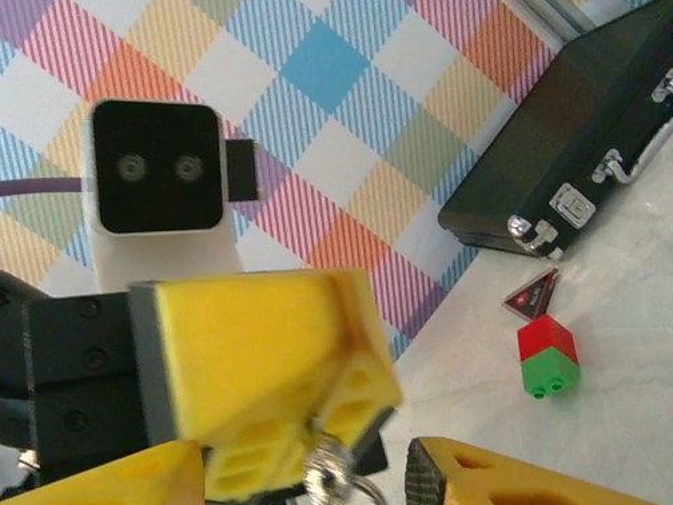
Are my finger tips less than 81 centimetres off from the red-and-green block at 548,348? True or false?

True.

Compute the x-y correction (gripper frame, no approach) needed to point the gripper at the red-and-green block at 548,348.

Right 19.7 centimetres, down 16.8 centimetres.

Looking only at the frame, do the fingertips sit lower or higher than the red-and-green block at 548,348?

Lower.

